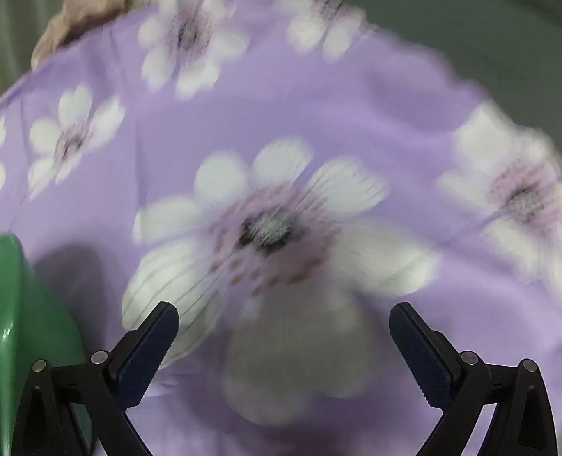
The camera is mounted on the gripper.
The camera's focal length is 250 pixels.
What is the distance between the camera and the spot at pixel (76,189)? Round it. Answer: 27 centimeters
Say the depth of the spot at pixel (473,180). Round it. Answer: 24 centimeters
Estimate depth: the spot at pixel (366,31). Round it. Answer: 30 centimeters
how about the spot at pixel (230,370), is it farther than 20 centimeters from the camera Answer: no
